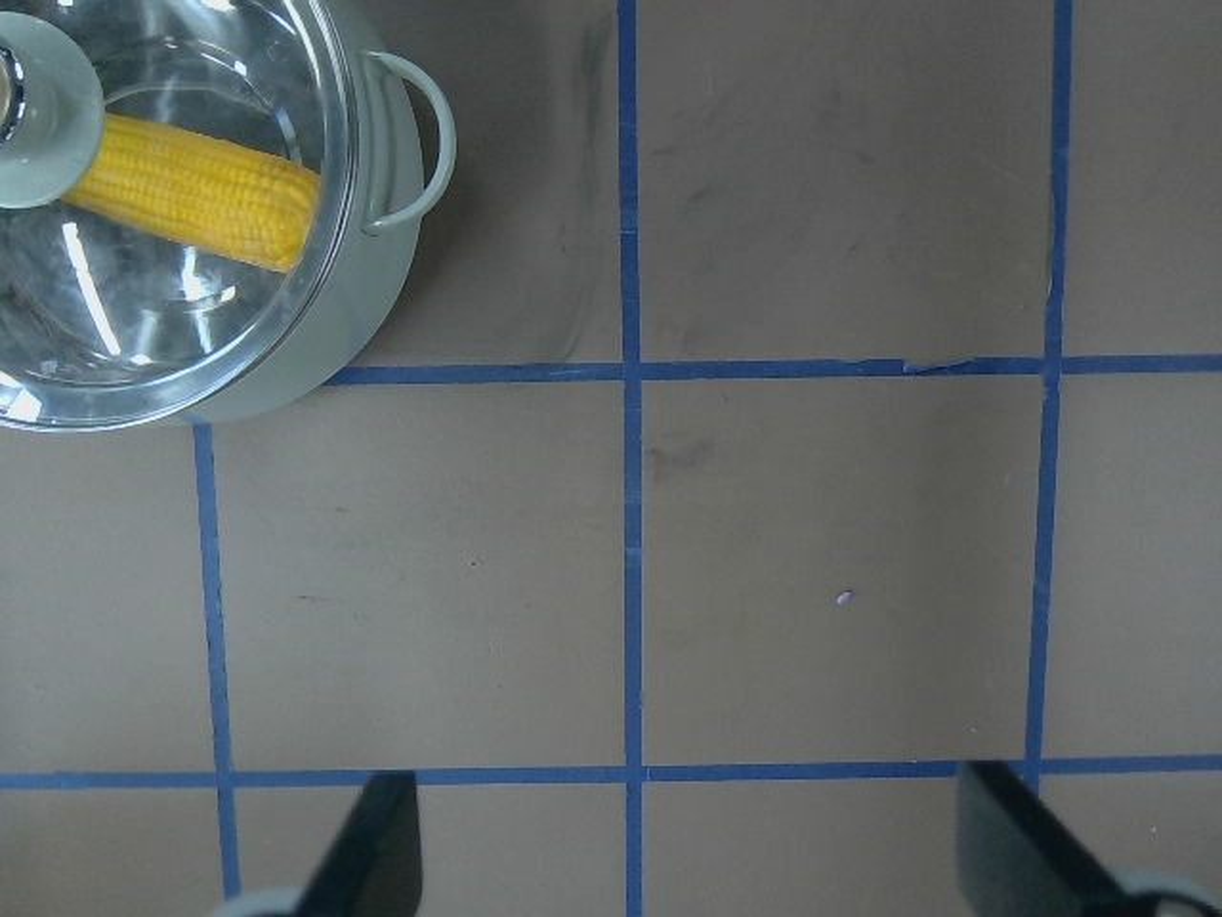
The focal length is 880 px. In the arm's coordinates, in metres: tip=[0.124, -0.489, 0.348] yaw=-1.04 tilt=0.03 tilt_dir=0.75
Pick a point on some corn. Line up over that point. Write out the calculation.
Corn: at (226, 199)
Going straight down, the gripper lands at: (642, 520)
Error right in the picture ≈ -0.186 m
Error up in the picture ≈ 0.161 m
Picture right, in the arm's axes = (cos(yaw), sin(yaw)) = (cos(-1.04), sin(-1.04)) = (0.506, -0.862)
Picture up, in the arm's axes = (-sin(yaw), cos(yaw)) = (0.862, 0.506)
Move = error right × picture right + error up × picture up = -0.186 × (0.506, -0.862) + 0.161 × (0.862, 0.506) = (0.045, 0.242) m
Target = tip + move = (0.124, -0.489) + (0.045, 0.242) = (0.169, -0.247) m
Length of the move = √(0.045² + 0.242²) = 0.246 m
Lined up already (within 0.02 m)? 0.246 ≥ 0.02, so no
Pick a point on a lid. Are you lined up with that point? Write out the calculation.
Lid: at (128, 323)
Going straight down, the gripper lands at: (642, 520)
Error right in the picture ≈ -0.259 m
Error up in the picture ≈ 0.112 m
Picture right, in the arm's axes = (cos(yaw), sin(yaw)) = (cos(-1.04), sin(-1.04)) = (0.506, -0.862)
Picture up, in the arm's axes = (-sin(yaw), cos(yaw)) = (0.862, 0.506)
Move = error right × picture right + error up × picture up = -0.259 × (0.506, -0.862) + 0.112 × (0.862, 0.506) = (-0.035, 0.280) m
Target = tip + move = (0.124, -0.489) + (-0.035, 0.280) = (0.089, -0.209) m
Length of the move = √((-0.035)² + 0.280²) = 0.282 m
Lined up (within 0.02 m)? 0.282 ≥ 0.02, so no
